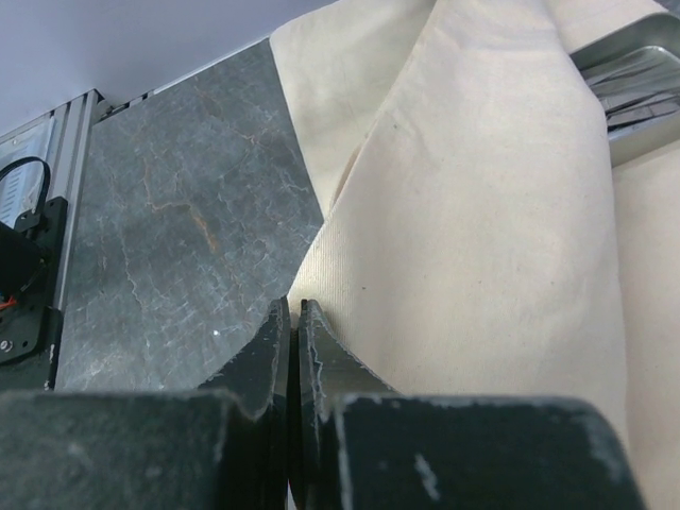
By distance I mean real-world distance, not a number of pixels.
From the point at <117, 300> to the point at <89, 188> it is 18.4 centimetres.
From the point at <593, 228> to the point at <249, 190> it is 28.8 centimetres.
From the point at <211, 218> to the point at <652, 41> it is 38.2 centimetres.
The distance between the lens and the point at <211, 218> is 42.3 centimetres.
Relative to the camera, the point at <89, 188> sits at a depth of 51.4 centimetres.
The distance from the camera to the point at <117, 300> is 40.6 centimetres.
